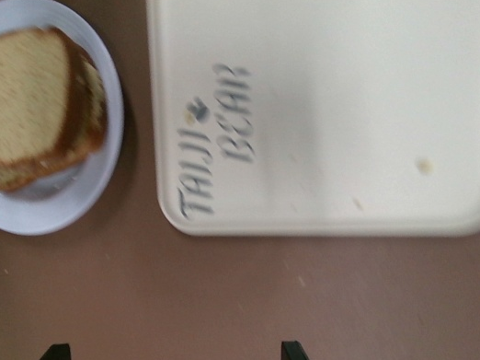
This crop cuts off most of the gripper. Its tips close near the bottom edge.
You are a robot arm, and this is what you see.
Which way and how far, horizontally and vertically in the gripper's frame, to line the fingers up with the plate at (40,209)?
left by 5.8 in and up by 1.8 in
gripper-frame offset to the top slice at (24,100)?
left by 5.2 in, up by 5.5 in and forward by 5.7 in
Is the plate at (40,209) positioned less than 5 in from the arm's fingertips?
no
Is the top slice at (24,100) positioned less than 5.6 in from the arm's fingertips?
no
